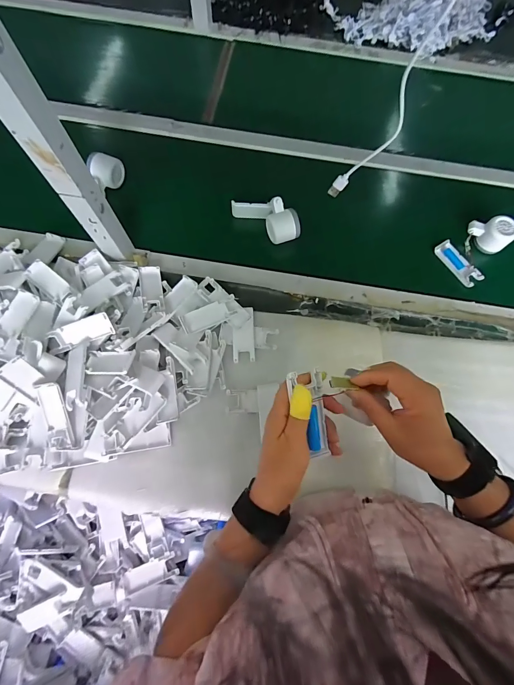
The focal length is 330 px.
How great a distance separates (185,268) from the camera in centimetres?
66.2

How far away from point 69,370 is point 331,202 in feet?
2.15

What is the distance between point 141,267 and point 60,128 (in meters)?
0.25

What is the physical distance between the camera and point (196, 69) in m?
0.91

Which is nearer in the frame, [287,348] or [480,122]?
[287,348]

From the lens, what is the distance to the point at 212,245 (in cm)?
85.8

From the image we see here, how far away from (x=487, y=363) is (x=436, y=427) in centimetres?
37.8

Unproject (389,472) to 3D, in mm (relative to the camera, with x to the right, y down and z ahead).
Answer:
(218, 214, 547)

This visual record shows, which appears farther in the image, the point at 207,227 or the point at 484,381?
the point at 207,227

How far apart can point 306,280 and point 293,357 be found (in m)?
0.16

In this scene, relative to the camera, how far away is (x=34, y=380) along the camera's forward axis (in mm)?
499

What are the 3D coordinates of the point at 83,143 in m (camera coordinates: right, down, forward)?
(-0.352, -0.405, 0.676)

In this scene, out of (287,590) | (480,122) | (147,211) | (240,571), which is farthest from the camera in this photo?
(480,122)

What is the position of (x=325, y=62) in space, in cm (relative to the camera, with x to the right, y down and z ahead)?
(18.0, -73.4, 87.0)

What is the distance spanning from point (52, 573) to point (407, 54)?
4.606 feet

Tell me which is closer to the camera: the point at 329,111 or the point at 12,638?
the point at 12,638

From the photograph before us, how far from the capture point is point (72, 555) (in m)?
0.62

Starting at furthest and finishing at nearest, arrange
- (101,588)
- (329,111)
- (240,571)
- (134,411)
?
(329,111), (101,588), (134,411), (240,571)

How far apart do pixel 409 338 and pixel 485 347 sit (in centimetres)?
12.9

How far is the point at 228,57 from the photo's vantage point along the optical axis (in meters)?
0.84

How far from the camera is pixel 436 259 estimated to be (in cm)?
69.1

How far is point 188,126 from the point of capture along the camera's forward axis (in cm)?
75.7

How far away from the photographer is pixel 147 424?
0.53 meters
